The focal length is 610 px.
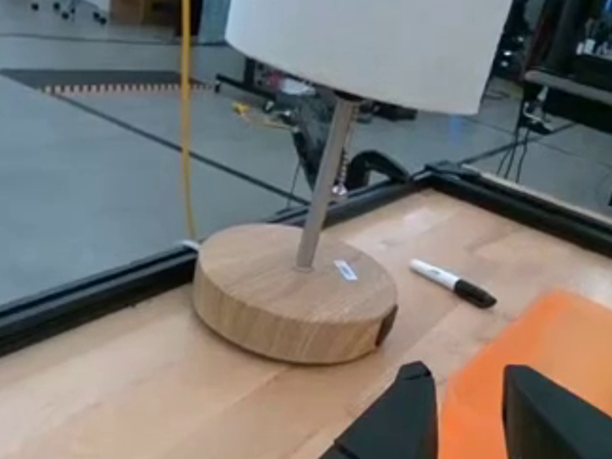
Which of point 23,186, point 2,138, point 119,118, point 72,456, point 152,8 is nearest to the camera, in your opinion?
point 72,456

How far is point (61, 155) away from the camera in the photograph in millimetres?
2900

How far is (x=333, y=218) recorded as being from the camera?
62.6 cm

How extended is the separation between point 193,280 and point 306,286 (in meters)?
0.097

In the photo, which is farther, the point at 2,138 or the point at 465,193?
the point at 2,138

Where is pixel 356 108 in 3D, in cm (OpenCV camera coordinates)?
(3.2, -7.3, 38.1)

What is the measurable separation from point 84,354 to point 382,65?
0.236m

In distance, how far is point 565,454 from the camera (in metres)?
0.067

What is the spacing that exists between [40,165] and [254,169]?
41.56 inches

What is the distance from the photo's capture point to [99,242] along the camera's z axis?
87.22 inches

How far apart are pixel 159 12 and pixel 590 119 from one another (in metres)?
4.869

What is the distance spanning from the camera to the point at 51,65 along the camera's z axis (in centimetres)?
417.8

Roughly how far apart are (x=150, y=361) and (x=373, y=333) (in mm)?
140

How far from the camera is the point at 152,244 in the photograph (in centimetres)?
226.8

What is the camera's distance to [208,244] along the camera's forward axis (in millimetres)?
445

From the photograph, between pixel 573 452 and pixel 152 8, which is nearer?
pixel 573 452

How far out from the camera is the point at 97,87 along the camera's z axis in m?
3.971

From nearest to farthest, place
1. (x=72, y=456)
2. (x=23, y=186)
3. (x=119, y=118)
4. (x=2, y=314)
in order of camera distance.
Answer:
(x=72, y=456) → (x=2, y=314) → (x=23, y=186) → (x=119, y=118)

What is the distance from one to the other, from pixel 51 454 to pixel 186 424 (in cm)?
6.3

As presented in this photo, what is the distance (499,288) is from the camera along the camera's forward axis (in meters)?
0.553

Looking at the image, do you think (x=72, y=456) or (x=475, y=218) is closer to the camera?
(x=72, y=456)

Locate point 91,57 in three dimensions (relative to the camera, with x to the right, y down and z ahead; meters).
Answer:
(-1.440, -1.167, 4.600)

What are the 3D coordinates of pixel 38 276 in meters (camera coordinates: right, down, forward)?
(-0.778, 0.147, 1.953)
